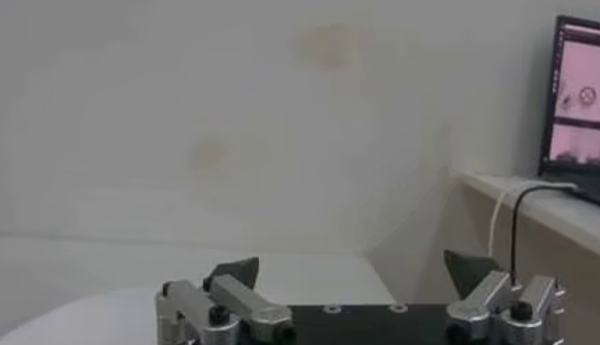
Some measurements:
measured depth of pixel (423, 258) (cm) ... 75
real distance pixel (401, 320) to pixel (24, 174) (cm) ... 65
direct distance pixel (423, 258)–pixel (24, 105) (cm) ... 63
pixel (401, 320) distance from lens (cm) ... 16
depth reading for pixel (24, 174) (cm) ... 66
